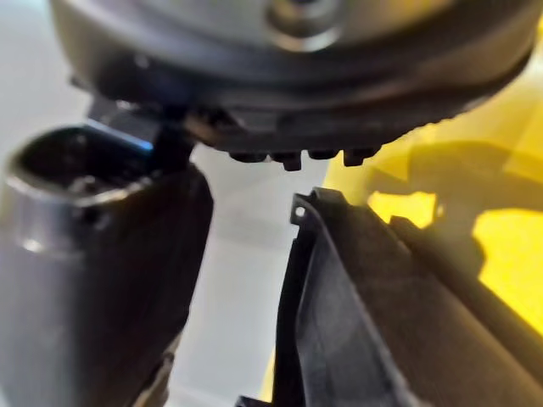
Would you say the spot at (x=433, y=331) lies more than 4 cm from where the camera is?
Yes
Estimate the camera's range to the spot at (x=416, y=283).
The spot at (x=416, y=283) has a depth from the camera of 6.9 cm.
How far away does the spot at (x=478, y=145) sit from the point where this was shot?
Looking through the camera, the spot at (x=478, y=145) is about 10.2 cm away.
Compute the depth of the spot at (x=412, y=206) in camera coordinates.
The camera's distance to the spot at (x=412, y=206) comes out to 12.3 cm.
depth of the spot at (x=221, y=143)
The camera depth at the spot at (x=221, y=143) is 6.1 cm.
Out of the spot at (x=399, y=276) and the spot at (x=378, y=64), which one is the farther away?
Between the spot at (x=399, y=276) and the spot at (x=378, y=64), the more distant from the lens is the spot at (x=399, y=276).
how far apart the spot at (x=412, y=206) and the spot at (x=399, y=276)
The actual distance between the spot at (x=412, y=206) and the spot at (x=399, y=276) is close to 6.3 cm.
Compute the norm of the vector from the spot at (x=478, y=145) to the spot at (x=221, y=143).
The 3D distance between the spot at (x=478, y=145) and the spot at (x=221, y=143) comes to 10.2 cm.
